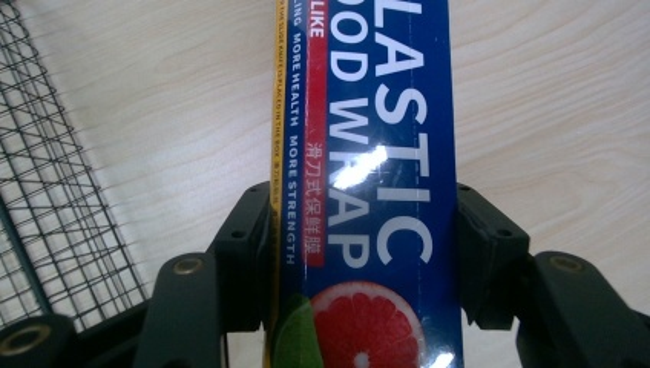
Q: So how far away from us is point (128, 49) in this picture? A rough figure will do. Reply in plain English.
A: That's 21 centimeters.
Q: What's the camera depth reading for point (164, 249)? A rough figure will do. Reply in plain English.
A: 20 centimeters from the camera.
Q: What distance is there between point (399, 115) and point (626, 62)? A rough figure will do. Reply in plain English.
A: That's roughly 26 centimeters.
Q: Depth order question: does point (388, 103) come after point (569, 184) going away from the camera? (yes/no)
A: No.
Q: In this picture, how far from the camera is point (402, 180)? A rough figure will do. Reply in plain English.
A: Point (402, 180) sits about 8 centimeters away.
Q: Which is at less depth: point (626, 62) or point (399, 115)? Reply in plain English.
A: It looks like point (399, 115) is nearer.
